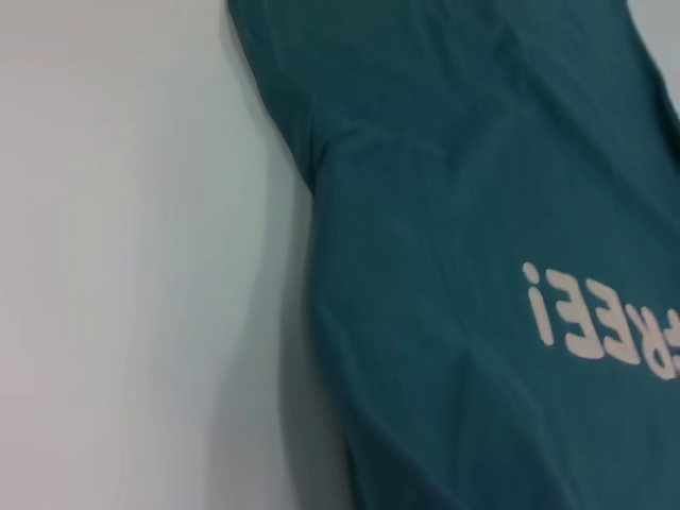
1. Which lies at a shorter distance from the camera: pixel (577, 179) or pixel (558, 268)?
Pixel (558, 268)
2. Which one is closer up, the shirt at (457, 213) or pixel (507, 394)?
Pixel (507, 394)
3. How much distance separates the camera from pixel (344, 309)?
0.250 m
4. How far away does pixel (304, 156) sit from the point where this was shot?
0.293 m
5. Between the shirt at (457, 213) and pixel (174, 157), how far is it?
0.158 m
